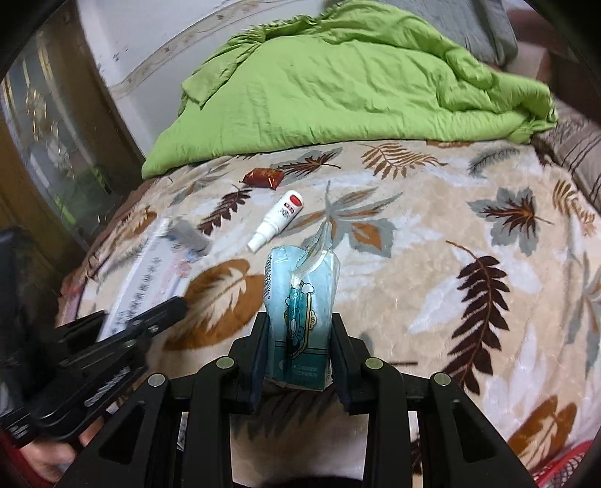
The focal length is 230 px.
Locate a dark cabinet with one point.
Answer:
[45, 150]

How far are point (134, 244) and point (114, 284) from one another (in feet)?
0.362

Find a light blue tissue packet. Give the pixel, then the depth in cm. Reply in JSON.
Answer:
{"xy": [301, 297], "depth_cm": 11.2}

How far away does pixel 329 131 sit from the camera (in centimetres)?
43.4

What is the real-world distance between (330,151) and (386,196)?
0.203m

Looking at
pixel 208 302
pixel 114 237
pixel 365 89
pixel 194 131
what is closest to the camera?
pixel 208 302

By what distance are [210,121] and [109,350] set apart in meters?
0.620

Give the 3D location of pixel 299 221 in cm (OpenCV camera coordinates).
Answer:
(0.4, -4.9, 29.5)

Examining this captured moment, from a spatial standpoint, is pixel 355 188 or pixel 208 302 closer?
pixel 208 302

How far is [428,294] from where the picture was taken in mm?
175

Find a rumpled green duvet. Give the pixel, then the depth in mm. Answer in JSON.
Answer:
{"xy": [338, 83], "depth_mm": 431}

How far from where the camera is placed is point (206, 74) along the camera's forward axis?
1.650 ft

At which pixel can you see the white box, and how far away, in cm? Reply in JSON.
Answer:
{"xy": [150, 270], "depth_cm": 14.1}

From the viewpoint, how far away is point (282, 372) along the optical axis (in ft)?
0.348

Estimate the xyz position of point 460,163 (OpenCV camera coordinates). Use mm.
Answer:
(286, -168, 302)

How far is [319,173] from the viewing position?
37.0 cm

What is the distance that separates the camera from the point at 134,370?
0.092 meters

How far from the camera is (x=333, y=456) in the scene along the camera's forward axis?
116 mm

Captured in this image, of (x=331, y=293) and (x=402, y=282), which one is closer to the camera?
(x=331, y=293)

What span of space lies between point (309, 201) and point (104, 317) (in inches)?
11.20

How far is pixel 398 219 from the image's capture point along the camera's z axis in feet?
0.808

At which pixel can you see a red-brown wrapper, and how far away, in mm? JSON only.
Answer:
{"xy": [263, 177], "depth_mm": 369}
